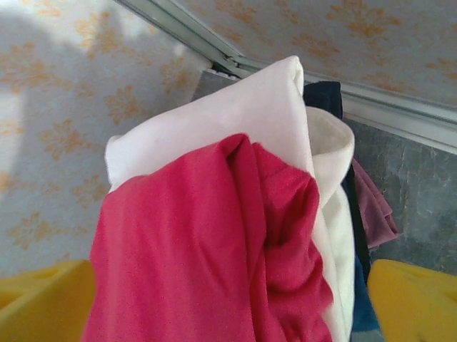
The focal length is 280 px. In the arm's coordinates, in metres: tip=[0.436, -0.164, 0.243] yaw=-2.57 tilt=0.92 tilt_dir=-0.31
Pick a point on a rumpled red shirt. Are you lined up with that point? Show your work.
Rumpled red shirt: pixel (208, 249)
Spot straight below the gripper: (285, 263)
Offset right in the image: about -0.025 m
Offset up in the image: about 0.005 m
Image right, in the arm's axes = (cos(yaw), sin(yaw)) = (cos(-2.57), sin(-2.57)) = (-0.841, -0.541)
Image up, in the arm's axes = (-sin(yaw), cos(yaw)) = (0.541, -0.841)
Move = offset right * image right + offset up * image up = -0.025 * (-0.841, -0.541) + 0.005 * (0.541, -0.841) = (0.024, 0.009) m
Goal = tip + move = (0.436, -0.164) + (0.024, 0.009) = (0.460, -0.155) m
Distance to move = sqrt(0.024^2 + 0.009^2) = 0.026 m
Lined up (within 0.02 m)? 0.026 >= 0.02, so no
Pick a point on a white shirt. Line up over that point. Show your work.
White shirt: pixel (243, 107)
Spot straight below the gripper: (285, 263)
Offset right in the image: about -0.044 m
Offset up in the image: about 0.095 m
Image right, in the arm's axes = (cos(yaw), sin(yaw)) = (cos(-2.57), sin(-2.57)) = (-0.841, -0.541)
Image up, in the arm's axes = (-sin(yaw), cos(yaw)) = (0.541, -0.841)
Move = offset right * image right + offset up * image up = -0.044 * (-0.841, -0.541) + 0.095 * (0.541, -0.841) = (0.088, -0.056) m
Goal = tip + move = (0.436, -0.164) + (0.088, -0.056) = (0.524, -0.220) m
Distance to move = sqrt(0.088^2 + (-0.056)^2) = 0.104 m
Lined up already (within 0.02 m)? 0.104 >= 0.02, so no
